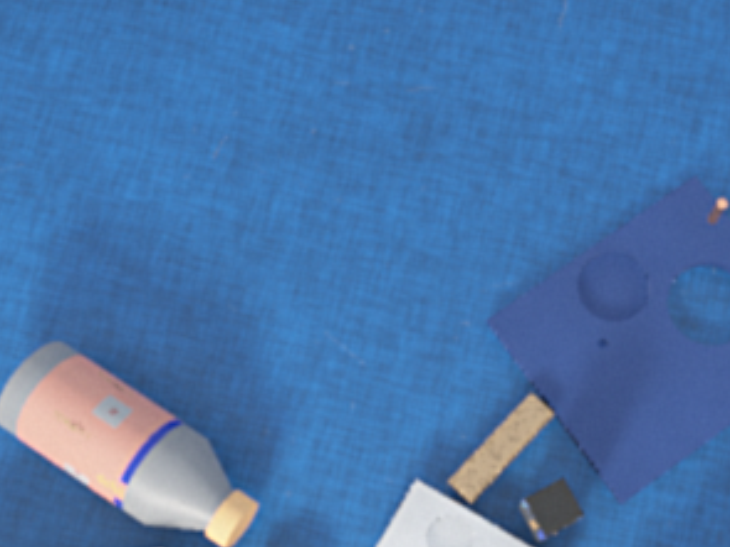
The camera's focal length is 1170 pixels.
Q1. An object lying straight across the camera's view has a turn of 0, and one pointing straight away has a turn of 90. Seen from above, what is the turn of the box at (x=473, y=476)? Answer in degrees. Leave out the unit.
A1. 45

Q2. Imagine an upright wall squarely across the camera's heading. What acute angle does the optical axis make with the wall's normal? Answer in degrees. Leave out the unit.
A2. 74

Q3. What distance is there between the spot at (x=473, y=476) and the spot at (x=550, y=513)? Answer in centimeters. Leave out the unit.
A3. 6.6

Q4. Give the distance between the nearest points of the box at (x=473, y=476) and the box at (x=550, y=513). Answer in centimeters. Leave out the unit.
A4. 2.2

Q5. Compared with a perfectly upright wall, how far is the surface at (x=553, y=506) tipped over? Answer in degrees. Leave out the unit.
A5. 90

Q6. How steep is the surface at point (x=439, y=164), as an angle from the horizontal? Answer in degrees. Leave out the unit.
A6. 0

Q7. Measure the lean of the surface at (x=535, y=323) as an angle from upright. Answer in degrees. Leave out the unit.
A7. 90

